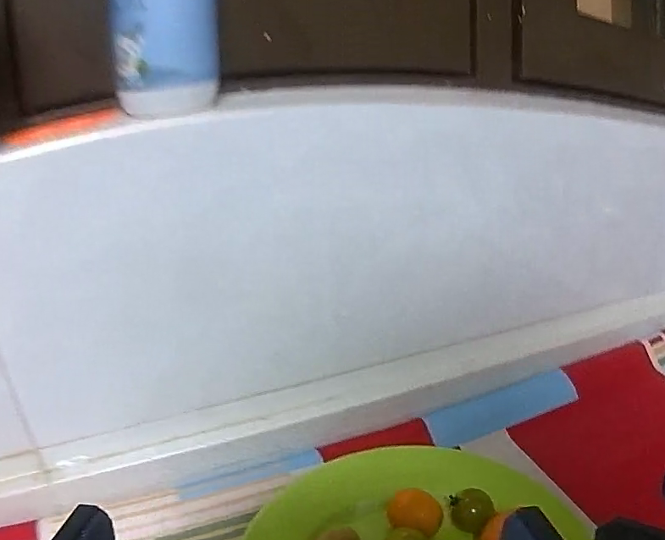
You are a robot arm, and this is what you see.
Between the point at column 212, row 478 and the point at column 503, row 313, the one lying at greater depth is the point at column 503, row 313.
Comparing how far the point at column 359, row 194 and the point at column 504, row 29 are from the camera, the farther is the point at column 504, row 29.
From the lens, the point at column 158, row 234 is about 0.277 m away.
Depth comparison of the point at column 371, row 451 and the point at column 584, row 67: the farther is the point at column 584, row 67.
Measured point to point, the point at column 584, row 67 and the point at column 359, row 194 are 0.301 m apart.
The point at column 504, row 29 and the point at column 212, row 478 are 0.421 m apart.
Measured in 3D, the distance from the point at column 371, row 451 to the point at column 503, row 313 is 0.161 m.
